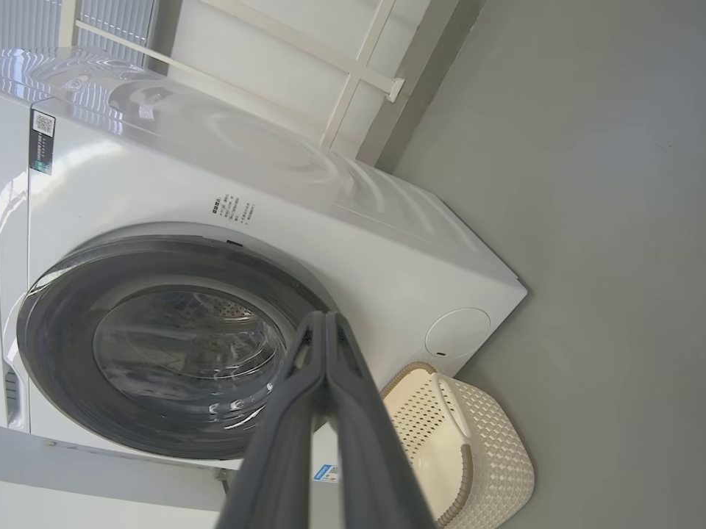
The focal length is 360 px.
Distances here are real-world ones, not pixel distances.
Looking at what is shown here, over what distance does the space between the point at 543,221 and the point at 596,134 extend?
0.150 m

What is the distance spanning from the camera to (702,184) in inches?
17.05

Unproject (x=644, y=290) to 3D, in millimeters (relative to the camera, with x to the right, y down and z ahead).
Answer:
(344, 31, 456)

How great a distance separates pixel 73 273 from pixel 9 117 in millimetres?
173

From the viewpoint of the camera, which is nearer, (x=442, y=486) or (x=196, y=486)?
(x=442, y=486)

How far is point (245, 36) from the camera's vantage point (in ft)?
3.340

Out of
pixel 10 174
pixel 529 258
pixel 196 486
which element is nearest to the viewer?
pixel 10 174

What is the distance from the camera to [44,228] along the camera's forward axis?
1.261 feet

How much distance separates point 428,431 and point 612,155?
515 millimetres

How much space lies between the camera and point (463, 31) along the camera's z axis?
1.065m

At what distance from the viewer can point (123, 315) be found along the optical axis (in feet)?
1.537

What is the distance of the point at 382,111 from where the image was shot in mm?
1175

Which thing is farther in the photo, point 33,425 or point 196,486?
point 196,486

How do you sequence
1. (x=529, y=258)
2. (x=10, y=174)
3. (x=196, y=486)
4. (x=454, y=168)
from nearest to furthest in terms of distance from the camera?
(x=10, y=174)
(x=529, y=258)
(x=454, y=168)
(x=196, y=486)

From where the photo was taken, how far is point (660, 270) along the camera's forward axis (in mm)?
447

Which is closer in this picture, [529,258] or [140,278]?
[140,278]

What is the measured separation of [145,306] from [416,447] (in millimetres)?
512

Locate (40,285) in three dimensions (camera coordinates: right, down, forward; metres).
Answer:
(-0.360, 0.024, 0.374)

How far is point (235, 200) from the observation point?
1.340ft

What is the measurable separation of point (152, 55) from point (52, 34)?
0.982ft

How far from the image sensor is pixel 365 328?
21.81 inches

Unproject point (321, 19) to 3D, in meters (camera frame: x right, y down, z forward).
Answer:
(-0.095, -0.737, 1.066)

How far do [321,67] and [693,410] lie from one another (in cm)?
113.1
